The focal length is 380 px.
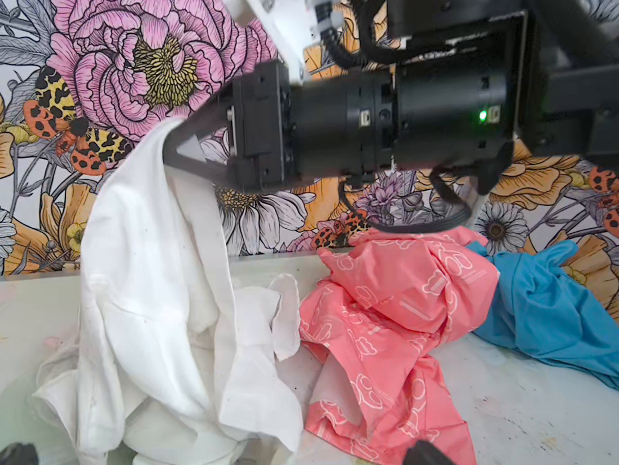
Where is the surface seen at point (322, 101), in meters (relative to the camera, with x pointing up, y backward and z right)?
(0.068, -0.223, 0.004)

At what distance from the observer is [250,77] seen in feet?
0.70

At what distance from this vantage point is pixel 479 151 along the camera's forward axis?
0.22 metres

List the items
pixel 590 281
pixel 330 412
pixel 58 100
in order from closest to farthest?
pixel 330 412 → pixel 58 100 → pixel 590 281

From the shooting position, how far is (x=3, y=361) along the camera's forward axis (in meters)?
0.39

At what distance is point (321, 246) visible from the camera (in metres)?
0.86

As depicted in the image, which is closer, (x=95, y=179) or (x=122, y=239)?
(x=122, y=239)

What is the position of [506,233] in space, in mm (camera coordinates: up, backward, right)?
(-5, -950, 409)

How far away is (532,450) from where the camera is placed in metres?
0.52

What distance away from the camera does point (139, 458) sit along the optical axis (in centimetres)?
30.3

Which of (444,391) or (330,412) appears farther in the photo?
(444,391)

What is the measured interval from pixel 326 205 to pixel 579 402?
471 mm

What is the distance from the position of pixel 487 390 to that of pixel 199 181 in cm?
51.2

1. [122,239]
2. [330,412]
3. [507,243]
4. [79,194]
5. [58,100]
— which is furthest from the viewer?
[507,243]

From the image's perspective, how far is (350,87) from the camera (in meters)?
0.22

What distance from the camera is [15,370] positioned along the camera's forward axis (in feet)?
1.26

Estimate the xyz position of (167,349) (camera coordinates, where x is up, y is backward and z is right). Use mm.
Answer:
(-78, -252, -101)

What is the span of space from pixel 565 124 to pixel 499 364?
1.769ft

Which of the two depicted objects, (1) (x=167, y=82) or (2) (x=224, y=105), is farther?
(1) (x=167, y=82)

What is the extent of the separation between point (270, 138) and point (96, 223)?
0.13 metres

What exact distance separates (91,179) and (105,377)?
1.309 ft

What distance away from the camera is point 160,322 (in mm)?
252

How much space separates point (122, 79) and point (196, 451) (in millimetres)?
466
